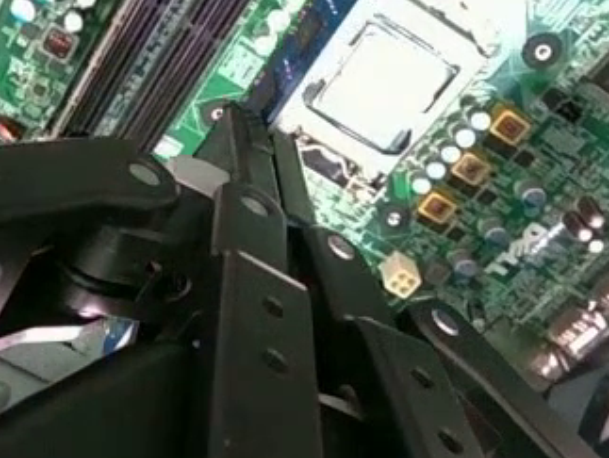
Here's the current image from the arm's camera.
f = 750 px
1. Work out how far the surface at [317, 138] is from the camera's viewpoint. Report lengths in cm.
The surface at [317, 138] sits about 25.7 centimetres away.
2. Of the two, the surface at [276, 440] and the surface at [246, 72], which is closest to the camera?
That would be the surface at [276, 440].
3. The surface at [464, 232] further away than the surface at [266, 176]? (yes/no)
Yes.
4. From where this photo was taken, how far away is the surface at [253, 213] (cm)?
About 12.2 centimetres from the camera.
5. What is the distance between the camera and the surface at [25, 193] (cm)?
It's roughly 9.5 centimetres from the lens.
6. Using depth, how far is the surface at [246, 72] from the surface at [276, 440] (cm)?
Around 18.9 centimetres.
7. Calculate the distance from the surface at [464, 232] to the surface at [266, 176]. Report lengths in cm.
That's roughly 15.5 centimetres.
